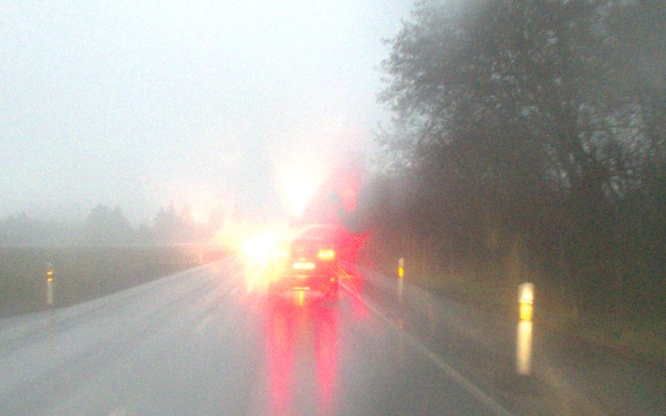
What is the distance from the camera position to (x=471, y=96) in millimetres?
30102

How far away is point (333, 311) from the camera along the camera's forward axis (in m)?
25.6

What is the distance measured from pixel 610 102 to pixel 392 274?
8.03 m

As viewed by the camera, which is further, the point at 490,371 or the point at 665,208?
the point at 665,208

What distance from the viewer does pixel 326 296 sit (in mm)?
25571

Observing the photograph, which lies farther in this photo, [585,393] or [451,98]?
[451,98]

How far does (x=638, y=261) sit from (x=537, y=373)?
1282 centimetres

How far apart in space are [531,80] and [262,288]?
785 centimetres

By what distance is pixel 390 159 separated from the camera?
160ft

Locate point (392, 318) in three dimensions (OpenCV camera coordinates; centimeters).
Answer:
(150, 265, 2691)

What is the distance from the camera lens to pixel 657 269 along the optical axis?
23.2 metres

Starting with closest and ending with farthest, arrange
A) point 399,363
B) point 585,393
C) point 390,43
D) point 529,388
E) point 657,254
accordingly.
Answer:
point 585,393 < point 529,388 < point 657,254 < point 399,363 < point 390,43

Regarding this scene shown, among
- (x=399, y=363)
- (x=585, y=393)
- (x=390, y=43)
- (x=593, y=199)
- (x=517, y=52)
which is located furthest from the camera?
(x=390, y=43)

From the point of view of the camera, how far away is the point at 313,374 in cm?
2532

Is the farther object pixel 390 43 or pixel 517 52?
pixel 390 43

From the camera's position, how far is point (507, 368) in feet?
41.7

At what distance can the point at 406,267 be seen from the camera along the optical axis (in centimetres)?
2703

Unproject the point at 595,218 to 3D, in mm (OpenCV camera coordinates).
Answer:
(7247, 268, 29797)

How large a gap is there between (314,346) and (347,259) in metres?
2.12

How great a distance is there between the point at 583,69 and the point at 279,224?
26.0 feet

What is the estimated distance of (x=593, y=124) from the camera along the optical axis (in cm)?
2505

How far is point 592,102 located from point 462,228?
3330 centimetres

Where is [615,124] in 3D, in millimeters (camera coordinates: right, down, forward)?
(6557, -1845, 25085)
